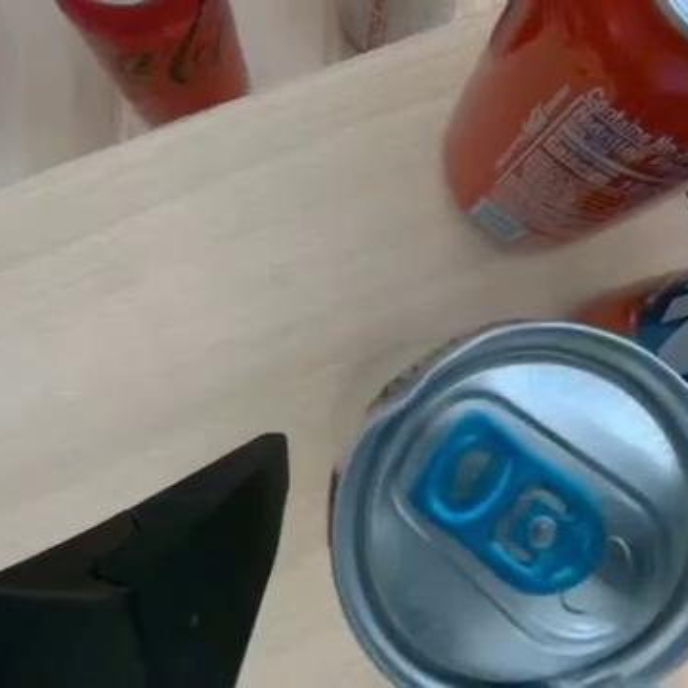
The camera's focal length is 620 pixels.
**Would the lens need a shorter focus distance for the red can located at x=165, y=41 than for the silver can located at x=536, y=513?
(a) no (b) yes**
a

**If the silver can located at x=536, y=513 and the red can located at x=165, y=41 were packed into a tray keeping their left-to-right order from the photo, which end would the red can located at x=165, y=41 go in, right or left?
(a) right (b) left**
b

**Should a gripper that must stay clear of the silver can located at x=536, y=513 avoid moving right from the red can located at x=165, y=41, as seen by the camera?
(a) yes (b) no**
a

